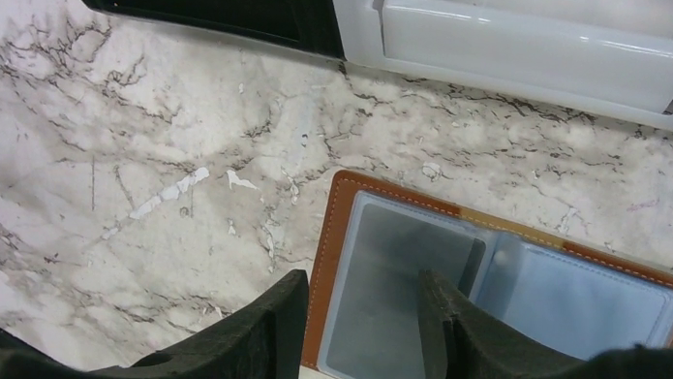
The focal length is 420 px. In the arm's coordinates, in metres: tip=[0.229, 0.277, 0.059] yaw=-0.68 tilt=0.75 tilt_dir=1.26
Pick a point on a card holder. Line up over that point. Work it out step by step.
Card holder: at (592, 303)
Going straight down, the gripper lands at: (396, 251)
Error right in the picture ~ 0.081 m
Error up in the picture ~ -0.014 m
Picture right, in the arm's axes = (cos(yaw), sin(yaw)) = (cos(-0.68), sin(-0.68)) = (0.778, -0.629)
Picture up, in the arm's axes = (-sin(yaw), cos(yaw)) = (0.629, 0.778)
Move = error right * picture right + error up * picture up = 0.081 * (0.778, -0.629) + (-0.014) * (0.629, 0.778) = (0.054, -0.062) m
New position = tip + move = (0.229, 0.277) + (0.054, -0.062) = (0.283, 0.215) m
Length of the move = sqrt(0.054**2 + (-0.062)**2) = 0.082 m
Already lined up (within 0.02 m)? 0.082 >= 0.02, so no
